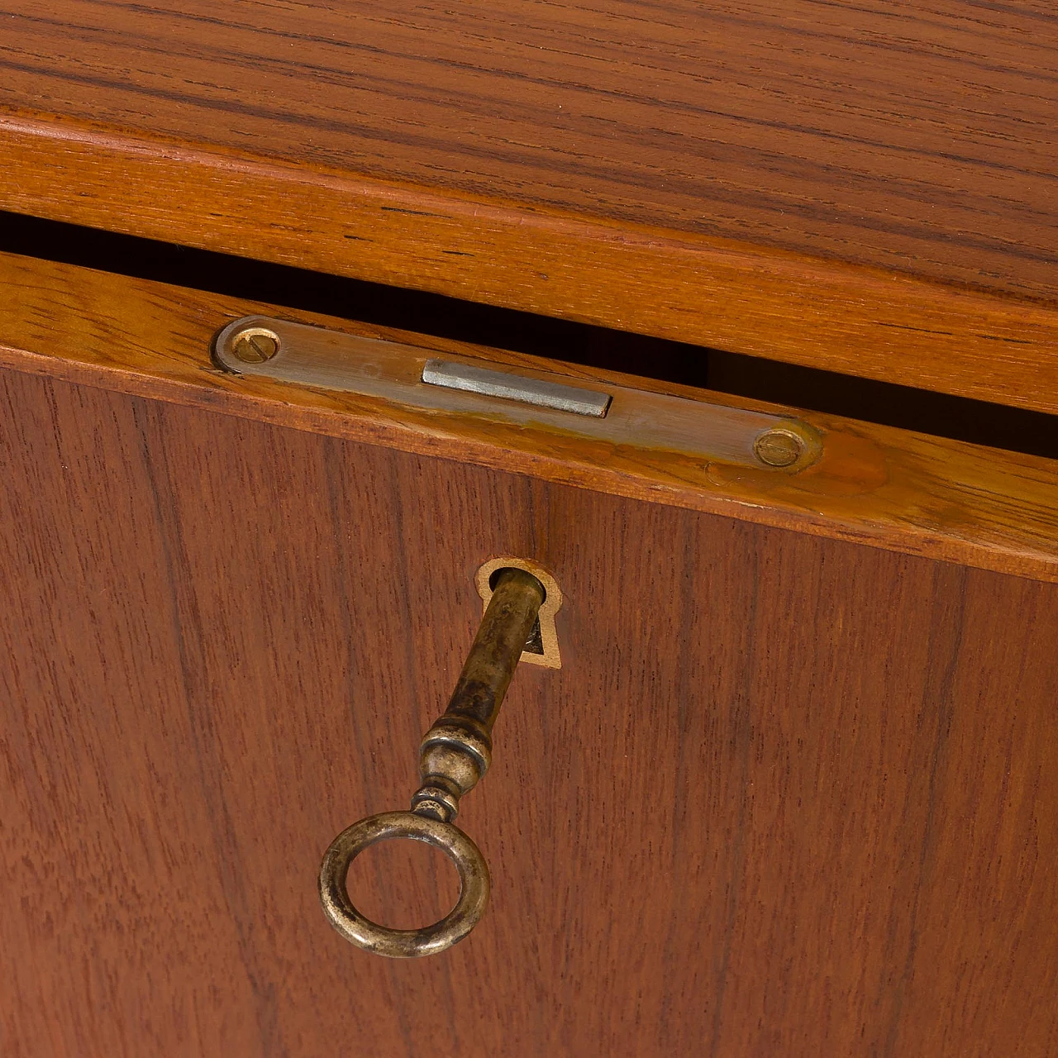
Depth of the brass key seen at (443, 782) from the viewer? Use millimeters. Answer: 250 millimeters
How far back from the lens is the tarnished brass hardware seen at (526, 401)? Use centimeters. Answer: 25.1 centimeters
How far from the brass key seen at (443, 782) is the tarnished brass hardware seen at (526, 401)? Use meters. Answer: 0.044 meters
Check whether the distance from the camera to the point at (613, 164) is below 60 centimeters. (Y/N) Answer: Y
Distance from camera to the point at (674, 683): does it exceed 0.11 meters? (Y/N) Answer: Y
